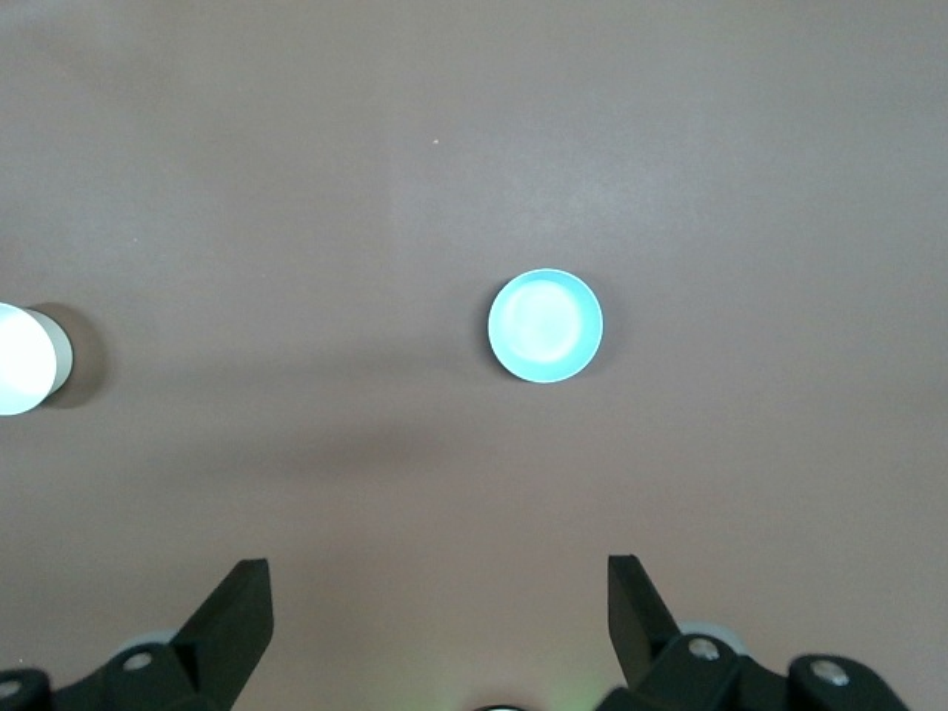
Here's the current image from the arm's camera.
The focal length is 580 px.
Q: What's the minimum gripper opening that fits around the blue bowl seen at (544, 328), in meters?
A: 0.123 m
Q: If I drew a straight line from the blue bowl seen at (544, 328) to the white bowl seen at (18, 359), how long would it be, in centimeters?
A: 57.2 cm
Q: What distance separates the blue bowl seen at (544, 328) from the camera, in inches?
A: 24.7 in
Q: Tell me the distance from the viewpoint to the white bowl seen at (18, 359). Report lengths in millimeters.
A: 615 mm
